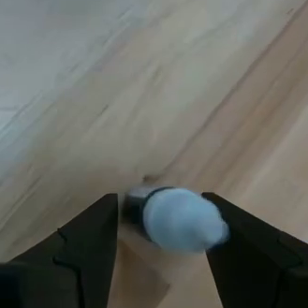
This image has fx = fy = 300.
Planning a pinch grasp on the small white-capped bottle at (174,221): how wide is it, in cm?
1.8 cm

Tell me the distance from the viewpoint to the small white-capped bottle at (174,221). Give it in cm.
8.7 cm

